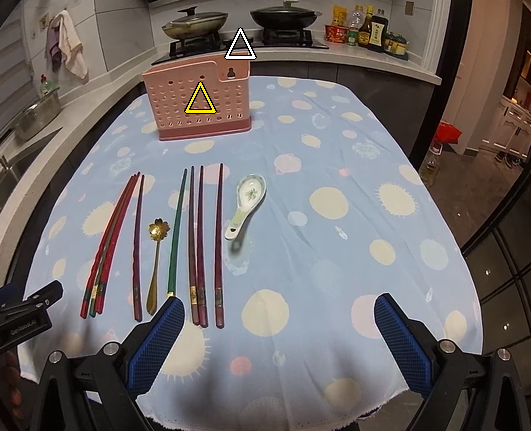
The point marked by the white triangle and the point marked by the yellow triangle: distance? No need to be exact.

Estimated: 74 cm.

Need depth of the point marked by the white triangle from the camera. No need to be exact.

Around 83 cm.

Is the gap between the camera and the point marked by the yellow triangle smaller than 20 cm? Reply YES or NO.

NO

